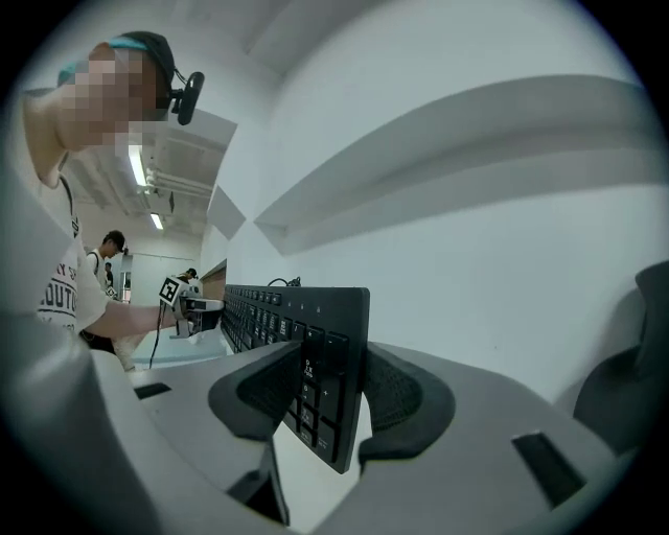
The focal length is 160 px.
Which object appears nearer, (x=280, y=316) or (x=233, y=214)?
(x=280, y=316)

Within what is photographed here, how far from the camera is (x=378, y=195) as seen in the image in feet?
1.40

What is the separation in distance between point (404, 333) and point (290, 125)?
0.86 metres

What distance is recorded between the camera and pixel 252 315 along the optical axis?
6.53 inches

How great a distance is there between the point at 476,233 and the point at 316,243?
1.621 feet

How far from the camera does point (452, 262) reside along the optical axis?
0.959 feet

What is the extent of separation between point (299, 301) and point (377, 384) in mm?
78

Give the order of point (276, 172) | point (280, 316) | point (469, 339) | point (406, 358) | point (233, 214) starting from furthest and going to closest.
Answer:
point (233, 214), point (276, 172), point (469, 339), point (280, 316), point (406, 358)

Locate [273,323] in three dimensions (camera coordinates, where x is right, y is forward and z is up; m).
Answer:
(-0.055, 0.134, -0.054)

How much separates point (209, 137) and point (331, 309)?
4.445 feet

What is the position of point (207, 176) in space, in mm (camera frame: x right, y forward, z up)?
(-2221, 2128, 1558)

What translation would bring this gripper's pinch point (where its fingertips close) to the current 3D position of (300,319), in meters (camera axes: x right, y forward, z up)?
(-0.018, 0.007, 0.012)

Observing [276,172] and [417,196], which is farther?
[276,172]

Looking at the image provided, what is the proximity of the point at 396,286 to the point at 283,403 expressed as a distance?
0.35 m

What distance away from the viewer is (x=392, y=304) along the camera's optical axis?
14.80 inches

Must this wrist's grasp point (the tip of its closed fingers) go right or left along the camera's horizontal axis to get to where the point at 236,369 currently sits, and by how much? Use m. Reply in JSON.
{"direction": "left", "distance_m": 0.039}

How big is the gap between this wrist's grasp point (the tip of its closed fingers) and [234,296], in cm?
21.7

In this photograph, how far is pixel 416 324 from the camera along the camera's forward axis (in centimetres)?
33.0

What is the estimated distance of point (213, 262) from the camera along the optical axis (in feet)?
5.64

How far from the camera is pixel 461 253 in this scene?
280 millimetres

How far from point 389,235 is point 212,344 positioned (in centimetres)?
134.4

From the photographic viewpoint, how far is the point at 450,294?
28.9cm

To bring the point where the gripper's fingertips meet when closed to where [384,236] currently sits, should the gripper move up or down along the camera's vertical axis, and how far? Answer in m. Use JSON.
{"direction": "up", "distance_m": 0.127}

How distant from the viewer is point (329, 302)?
0.337 feet

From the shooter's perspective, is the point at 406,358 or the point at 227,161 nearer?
the point at 406,358

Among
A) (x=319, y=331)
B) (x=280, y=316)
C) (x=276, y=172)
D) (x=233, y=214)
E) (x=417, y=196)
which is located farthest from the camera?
(x=233, y=214)

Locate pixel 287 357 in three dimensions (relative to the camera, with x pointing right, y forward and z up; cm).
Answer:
(-2.8, 8.8, -5.8)
